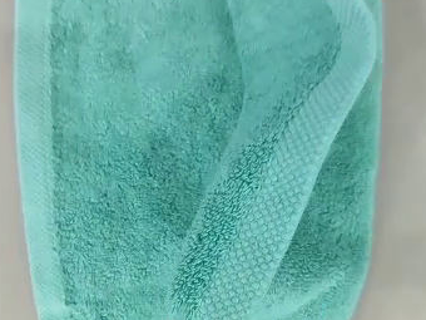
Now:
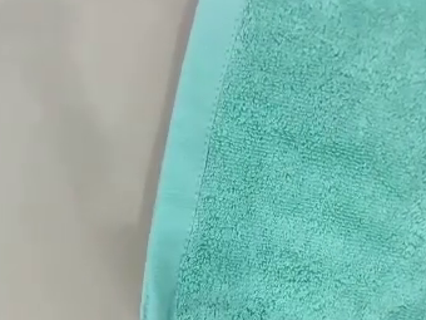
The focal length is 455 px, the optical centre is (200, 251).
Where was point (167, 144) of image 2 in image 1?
[20, 191]
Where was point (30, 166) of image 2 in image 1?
out of view
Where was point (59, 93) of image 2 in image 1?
out of view
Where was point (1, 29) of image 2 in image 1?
out of view
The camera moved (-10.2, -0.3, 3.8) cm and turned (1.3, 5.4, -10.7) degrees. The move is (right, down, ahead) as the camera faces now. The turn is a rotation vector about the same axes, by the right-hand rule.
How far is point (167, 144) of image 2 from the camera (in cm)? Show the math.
Same point in image 1: (20, 191)
Lens distortion: too large to triangulate
Estimated depth ≈ 19.4 cm
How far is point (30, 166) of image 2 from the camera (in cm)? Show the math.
Same point in image 1: out of view, so can't triangulate
Estimated depth ≈ 19.8 cm
